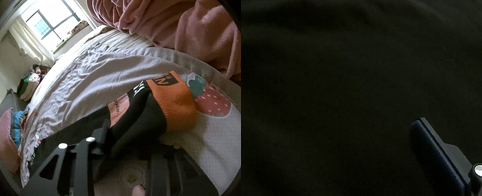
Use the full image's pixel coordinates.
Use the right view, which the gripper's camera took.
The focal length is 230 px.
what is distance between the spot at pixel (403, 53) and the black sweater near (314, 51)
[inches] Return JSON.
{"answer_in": 2.7}
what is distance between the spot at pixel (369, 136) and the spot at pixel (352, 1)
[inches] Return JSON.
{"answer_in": 4.4}
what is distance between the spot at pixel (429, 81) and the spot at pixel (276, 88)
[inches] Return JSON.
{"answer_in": 4.3}
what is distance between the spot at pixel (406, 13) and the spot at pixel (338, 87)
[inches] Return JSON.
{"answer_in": 3.8}
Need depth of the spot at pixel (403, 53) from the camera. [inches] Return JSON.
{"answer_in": 7.0}
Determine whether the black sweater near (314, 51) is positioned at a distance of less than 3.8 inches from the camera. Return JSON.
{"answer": false}
